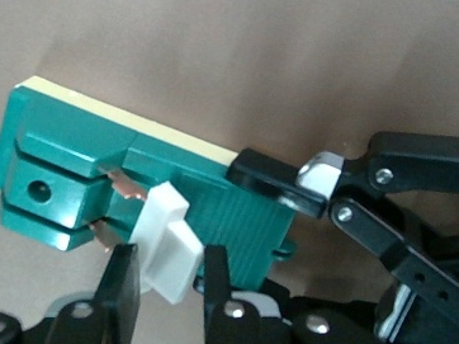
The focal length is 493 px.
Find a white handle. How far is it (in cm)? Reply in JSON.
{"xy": [169, 241], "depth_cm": 16.2}
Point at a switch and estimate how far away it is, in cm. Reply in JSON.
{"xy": [83, 156], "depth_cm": 16.4}
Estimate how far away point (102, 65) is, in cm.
20.3
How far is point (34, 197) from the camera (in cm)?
17.1
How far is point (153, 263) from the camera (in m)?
0.165
